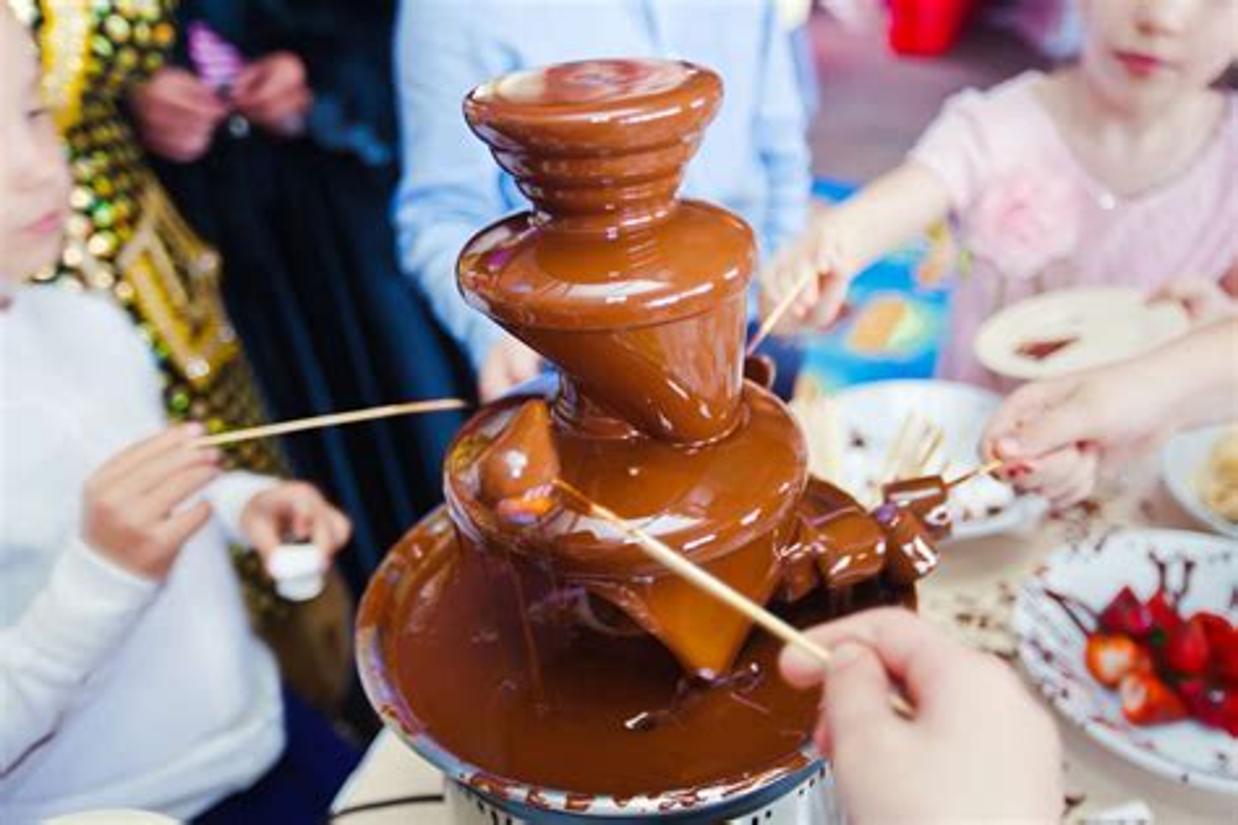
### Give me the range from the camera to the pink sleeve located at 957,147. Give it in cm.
about 153.7 cm

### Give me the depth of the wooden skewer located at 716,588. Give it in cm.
about 82.9 cm

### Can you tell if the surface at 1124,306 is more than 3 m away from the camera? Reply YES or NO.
NO

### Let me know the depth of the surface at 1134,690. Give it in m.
about 1.079 m

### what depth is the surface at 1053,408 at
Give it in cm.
about 114.3 cm

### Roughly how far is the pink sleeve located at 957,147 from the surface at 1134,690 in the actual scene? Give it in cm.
about 61.2 cm

